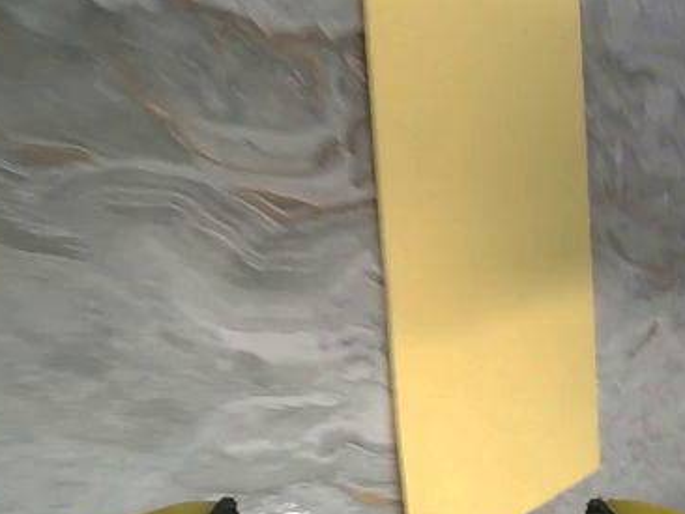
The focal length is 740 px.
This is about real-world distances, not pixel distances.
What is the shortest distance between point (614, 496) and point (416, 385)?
11.5 centimetres

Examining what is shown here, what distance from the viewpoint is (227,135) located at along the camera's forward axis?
0.17 metres

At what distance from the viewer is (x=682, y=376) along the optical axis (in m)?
0.29

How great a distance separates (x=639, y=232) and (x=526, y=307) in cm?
7.1

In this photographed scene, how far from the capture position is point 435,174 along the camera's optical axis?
0.672 ft

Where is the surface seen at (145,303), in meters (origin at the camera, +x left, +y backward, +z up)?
(0.041, -0.156, -0.010)

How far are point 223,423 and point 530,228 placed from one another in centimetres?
11.7

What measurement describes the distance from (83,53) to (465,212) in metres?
0.11

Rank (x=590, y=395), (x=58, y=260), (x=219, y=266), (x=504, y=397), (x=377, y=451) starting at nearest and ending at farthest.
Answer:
(x=58, y=260) → (x=219, y=266) → (x=377, y=451) → (x=504, y=397) → (x=590, y=395)

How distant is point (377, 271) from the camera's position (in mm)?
193

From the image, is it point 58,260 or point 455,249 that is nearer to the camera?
point 58,260

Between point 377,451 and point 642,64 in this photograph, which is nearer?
point 377,451

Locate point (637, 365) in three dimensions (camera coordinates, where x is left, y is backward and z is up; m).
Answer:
(-0.112, -0.272, -0.042)

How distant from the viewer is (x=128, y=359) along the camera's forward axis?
0.15m

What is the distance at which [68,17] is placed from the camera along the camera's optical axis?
0.478 ft

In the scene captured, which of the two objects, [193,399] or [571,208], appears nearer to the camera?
[193,399]

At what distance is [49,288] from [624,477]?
218 mm

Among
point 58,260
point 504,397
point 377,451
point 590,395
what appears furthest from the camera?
point 590,395

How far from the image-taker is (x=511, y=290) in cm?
22.6

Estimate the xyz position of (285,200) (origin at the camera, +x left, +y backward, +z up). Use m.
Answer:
(0.013, -0.176, 0.013)

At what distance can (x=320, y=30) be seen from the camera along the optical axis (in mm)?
181

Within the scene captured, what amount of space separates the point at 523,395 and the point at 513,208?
6.0 cm

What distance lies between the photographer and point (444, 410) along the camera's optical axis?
210 millimetres
